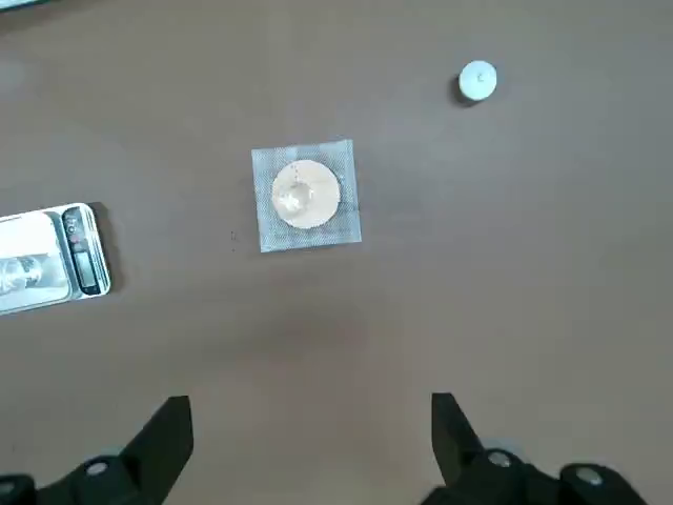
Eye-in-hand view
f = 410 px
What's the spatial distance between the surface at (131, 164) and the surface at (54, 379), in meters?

0.392 m

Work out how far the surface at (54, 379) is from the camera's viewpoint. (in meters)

0.687 m

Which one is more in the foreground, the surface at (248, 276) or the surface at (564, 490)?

the surface at (564, 490)

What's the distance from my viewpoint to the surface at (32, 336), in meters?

0.679 m

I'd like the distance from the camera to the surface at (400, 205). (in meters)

0.620 m

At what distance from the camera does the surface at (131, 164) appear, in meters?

0.634 m

